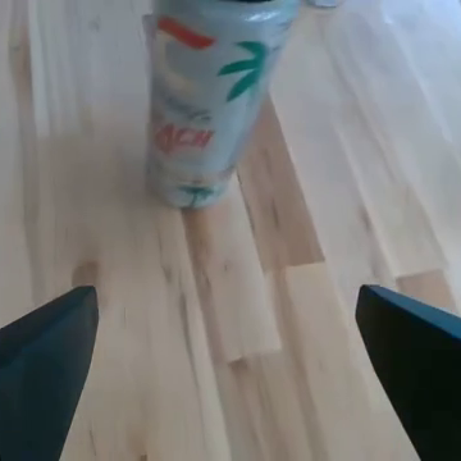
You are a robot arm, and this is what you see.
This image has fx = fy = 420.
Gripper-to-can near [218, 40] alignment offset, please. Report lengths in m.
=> 0.001 meters left and 0.068 meters up
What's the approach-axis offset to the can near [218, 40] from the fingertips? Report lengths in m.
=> ~0.079 meters
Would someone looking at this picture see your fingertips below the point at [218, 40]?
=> yes
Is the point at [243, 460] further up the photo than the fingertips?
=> no
